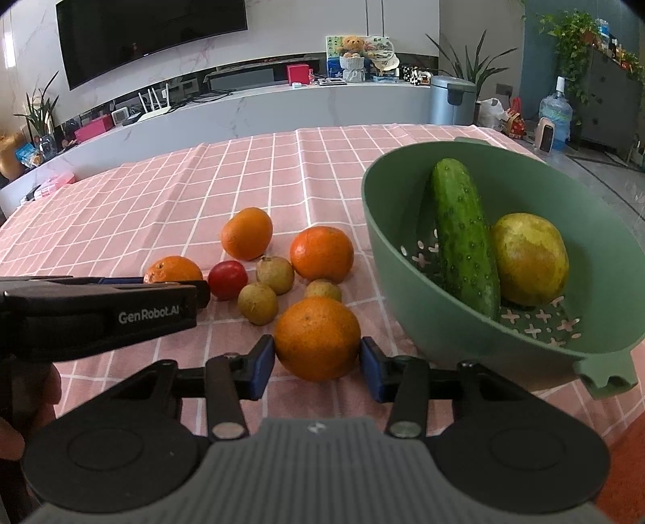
greater camera distance (the spot at pixel (252, 46), the green colander @ (463, 337)): the spot at pixel (252, 46)
the spot at pixel (282, 49) depth value: 1.4 meters
camera proximity the spot at pixel (241, 181) vs the spot at pixel (92, 127): the spot at pixel (241, 181)
closer to camera (the spot at pixel (305, 125) vs the spot at pixel (509, 240)): the spot at pixel (509, 240)
depth at the spot at pixel (346, 120): 1.5 meters
